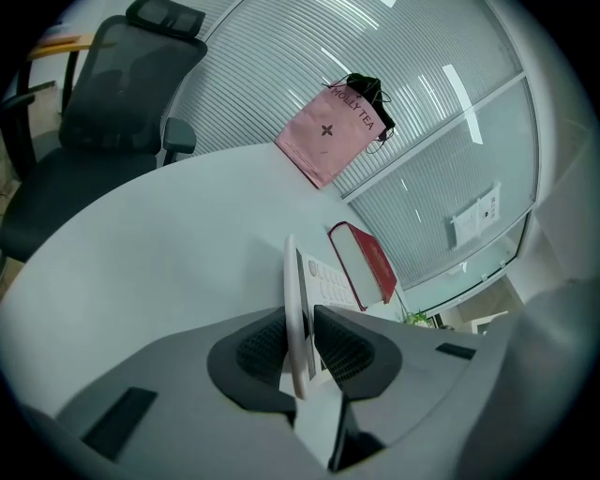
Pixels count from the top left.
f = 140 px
The spot at pixel (294, 288) sits 10.2 cm from the camera.
The spot at pixel (246, 213) is at a depth of 16.3 cm.
From the camera, the spot at pixel (380, 190) is more distant than the spot at pixel (348, 219) by 13.2 cm.
The distance from the spot at pixel (265, 229) to the spot at pixel (380, 190) is 71.1 cm.
The spot at pixel (417, 189) is at a depth of 61.2 cm.
